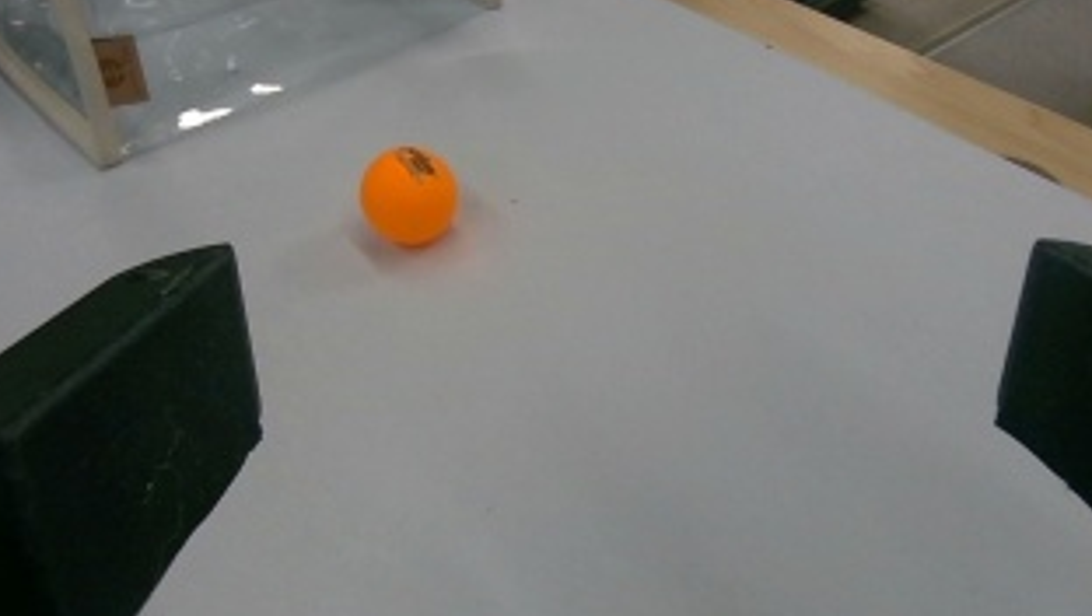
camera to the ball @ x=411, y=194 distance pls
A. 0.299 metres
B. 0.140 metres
A

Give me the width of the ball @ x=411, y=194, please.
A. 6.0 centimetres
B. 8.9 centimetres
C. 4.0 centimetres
C

